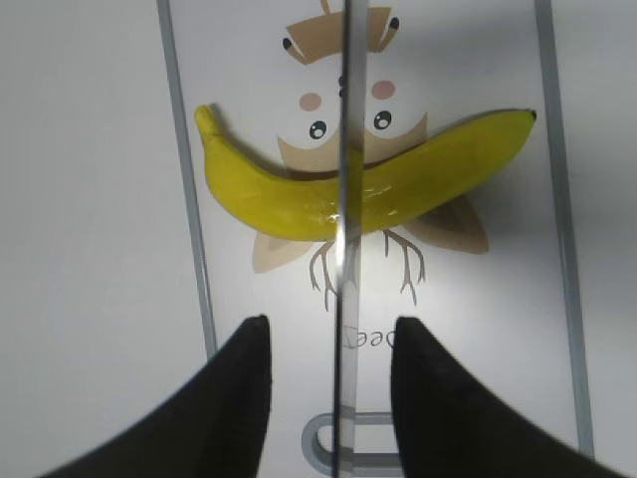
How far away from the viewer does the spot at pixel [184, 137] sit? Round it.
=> 31 centimeters, roughly.
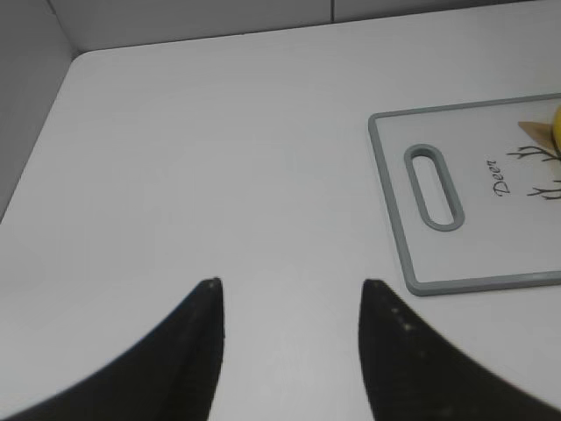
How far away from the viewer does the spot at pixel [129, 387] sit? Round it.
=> 7 centimeters, roughly.
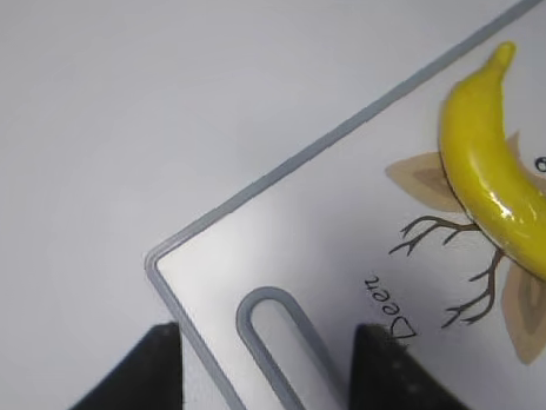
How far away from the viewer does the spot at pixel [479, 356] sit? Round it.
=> 35 centimeters, roughly.
